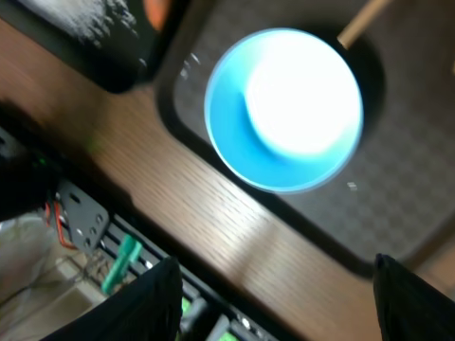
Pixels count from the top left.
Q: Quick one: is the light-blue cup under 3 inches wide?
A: No.
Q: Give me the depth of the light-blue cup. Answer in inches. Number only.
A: 10.5
